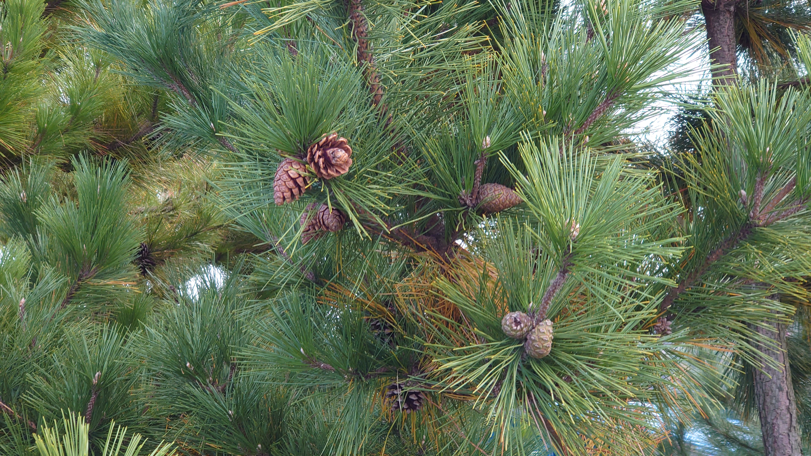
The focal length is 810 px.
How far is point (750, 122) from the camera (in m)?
0.825
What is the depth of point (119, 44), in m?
1.168
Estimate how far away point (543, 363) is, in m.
0.807
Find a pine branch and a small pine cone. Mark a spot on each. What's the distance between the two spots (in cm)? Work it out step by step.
Pine branch: at (706, 264), depth ~ 89.2 cm
Small pine cone: at (496, 198), depth ~ 88.2 cm
Offset across the image ~ 24.4 cm
Depth offset = 89.2 - 88.2 = 1.0 cm
Total distance = sqrt(offset across the image**2 + depth offset**2) = sqrt(24.4**2 + 1.0**2) = 24.4 cm
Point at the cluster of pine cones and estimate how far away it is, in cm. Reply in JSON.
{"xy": [300, 178], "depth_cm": 78.5}
